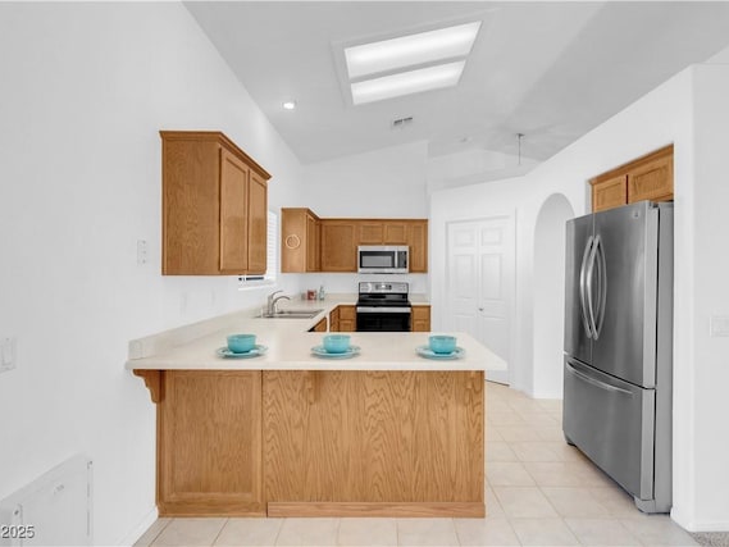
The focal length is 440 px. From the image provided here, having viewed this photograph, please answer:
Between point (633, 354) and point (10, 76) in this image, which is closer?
point (10, 76)

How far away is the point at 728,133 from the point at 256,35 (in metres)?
2.86

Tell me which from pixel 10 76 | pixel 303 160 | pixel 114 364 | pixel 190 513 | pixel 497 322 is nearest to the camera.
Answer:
pixel 10 76

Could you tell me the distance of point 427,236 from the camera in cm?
641

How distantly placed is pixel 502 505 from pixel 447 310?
10.8 ft

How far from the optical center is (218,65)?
3.15 m

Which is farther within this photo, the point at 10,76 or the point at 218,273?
the point at 218,273

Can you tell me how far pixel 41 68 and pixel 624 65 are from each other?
4230 millimetres

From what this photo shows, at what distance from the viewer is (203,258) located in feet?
7.97

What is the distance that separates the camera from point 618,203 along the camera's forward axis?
300 cm

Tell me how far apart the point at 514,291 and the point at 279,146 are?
126 inches

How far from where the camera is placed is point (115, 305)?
6.64 feet

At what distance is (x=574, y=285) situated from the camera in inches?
126

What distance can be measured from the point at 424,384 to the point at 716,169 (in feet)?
6.35

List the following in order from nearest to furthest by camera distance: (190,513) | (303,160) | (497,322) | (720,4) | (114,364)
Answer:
(114,364) < (190,513) < (720,4) < (497,322) < (303,160)

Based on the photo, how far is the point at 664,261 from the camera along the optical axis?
7.98ft

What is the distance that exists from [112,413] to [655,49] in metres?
4.51

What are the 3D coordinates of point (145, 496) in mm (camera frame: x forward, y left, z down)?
(2299, 1142, 1163)

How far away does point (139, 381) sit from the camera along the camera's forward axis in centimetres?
222

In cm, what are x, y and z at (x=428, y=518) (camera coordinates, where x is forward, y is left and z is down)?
(238, -35, 133)

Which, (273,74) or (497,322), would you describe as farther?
(497,322)

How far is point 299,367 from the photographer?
212 cm

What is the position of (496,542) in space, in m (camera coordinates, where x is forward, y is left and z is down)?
(2.19, -0.67, 1.36)
